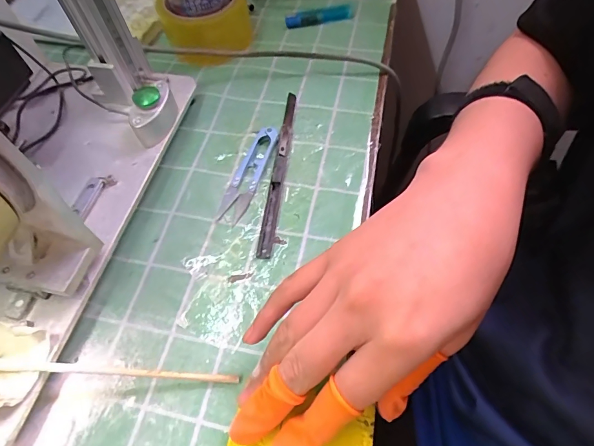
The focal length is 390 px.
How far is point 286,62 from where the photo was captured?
400 millimetres

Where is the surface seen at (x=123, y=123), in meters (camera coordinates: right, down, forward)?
(-0.159, -0.092, 0.355)

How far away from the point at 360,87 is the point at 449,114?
0.108m

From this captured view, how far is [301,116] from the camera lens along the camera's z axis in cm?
37.3

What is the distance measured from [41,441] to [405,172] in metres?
0.417

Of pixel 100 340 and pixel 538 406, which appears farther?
pixel 100 340

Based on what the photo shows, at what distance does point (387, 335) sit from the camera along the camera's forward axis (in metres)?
0.172

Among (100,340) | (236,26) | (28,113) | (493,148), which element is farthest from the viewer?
(236,26)

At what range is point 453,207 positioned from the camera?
0.194m

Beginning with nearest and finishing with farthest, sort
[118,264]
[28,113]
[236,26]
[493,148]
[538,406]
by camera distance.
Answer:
[493,148], [538,406], [118,264], [28,113], [236,26]

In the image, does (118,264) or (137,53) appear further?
(137,53)

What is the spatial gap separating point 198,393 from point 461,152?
222 millimetres

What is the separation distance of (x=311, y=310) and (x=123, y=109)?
0.885 ft

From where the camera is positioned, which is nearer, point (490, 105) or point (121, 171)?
point (490, 105)

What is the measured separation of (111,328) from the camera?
0.278 m

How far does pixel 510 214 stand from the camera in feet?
0.662

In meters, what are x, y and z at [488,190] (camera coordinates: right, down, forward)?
(0.101, -0.017, 0.203)

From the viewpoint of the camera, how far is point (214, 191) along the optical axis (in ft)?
1.104

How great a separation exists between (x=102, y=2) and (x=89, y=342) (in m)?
0.266

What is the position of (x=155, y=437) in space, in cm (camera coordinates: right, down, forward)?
(-8.8, 13.4, 24.1)

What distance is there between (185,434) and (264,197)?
0.183 m

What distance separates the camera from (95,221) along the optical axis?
303 mm

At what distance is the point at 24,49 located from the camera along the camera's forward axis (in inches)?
14.32
